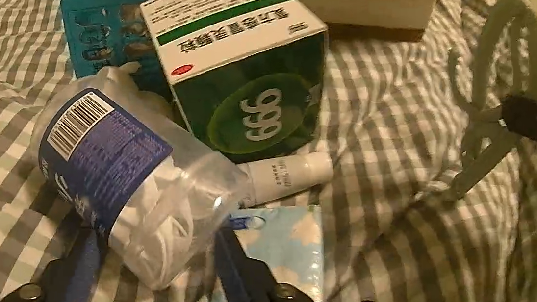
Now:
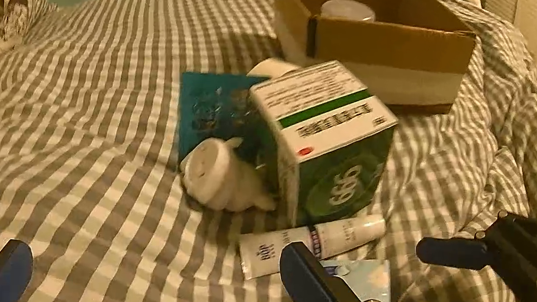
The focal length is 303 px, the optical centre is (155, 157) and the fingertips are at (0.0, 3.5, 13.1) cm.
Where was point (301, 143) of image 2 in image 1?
[180, 59]
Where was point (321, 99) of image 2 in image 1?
[220, 7]
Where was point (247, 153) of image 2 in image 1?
[156, 83]
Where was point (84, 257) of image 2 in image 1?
out of view
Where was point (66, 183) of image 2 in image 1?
out of view
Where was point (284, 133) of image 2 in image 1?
[161, 49]
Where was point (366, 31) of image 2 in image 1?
out of view
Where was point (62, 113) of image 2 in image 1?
out of view
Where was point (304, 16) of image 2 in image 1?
out of view
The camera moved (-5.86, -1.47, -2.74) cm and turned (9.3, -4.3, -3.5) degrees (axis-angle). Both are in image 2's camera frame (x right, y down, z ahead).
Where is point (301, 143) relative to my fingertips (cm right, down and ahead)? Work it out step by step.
In image 1: (180, 59)
Lens distortion: too large to triangulate
Depth by eye ≈ 15.9 cm
Right of the camera ≈ 8.4 cm
Down from the camera ≈ -0.8 cm
From the fingertips = (right, down, depth) - fingertips = (8.4, -0.8, 15.9) - (0.0, 3.5, 13.1) = (8.4, -4.3, 2.8) cm
If I closed now, would that point be between the fingertips? no
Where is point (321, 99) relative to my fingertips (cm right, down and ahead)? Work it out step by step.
In image 1: (220, 7)
Lens distortion: too large to triangulate
Depth by eye ≈ 17.2 cm
Right of the camera ≈ 10.7 cm
Down from the camera ≈ -3.7 cm
From the fingertips = (right, down, depth) - fingertips = (10.7, -3.7, 17.2) - (0.0, 3.5, 13.1) = (10.7, -7.2, 4.1) cm
If I closed now, would that point be between the fingertips? no
